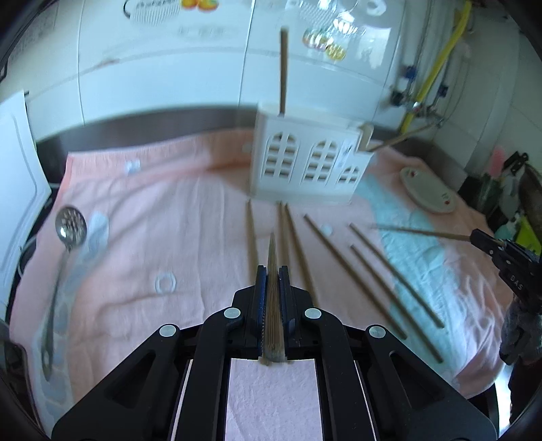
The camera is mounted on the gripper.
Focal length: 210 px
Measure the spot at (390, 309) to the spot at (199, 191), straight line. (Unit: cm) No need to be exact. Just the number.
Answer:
34
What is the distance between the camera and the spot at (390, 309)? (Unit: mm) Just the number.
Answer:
228
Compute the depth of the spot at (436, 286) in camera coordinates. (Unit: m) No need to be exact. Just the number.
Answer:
0.26
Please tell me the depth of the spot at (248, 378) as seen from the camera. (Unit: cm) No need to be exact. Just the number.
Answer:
15
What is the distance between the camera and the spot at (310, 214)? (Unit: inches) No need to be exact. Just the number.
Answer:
13
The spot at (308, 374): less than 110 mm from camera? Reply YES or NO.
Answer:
NO
